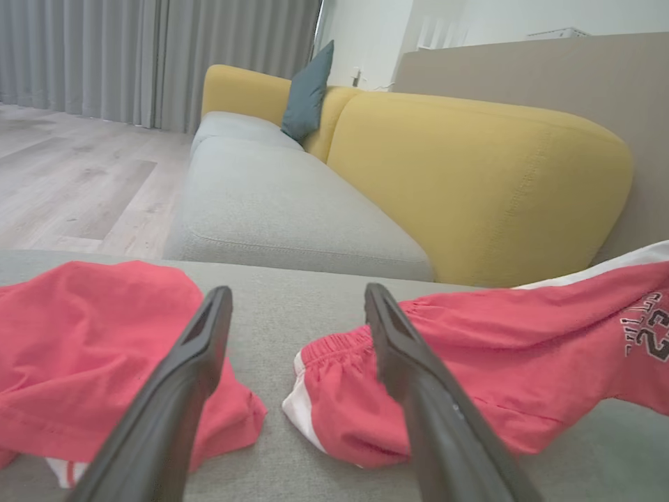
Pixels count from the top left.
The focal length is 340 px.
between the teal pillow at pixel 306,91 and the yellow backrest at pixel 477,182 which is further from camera the teal pillow
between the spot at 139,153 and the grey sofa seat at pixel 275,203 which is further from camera the spot at 139,153
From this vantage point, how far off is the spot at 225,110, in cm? 261 cm
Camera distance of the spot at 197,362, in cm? 7 cm
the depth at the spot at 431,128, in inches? 37 in
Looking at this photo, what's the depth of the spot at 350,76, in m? 2.36 m
